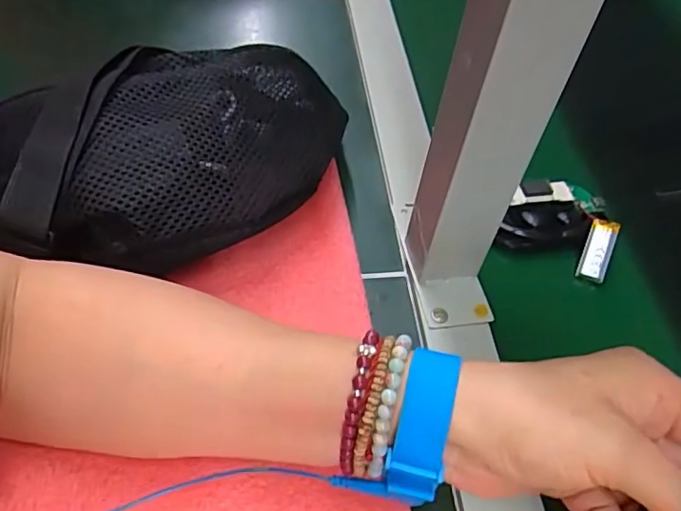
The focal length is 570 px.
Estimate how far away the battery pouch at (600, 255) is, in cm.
36.8
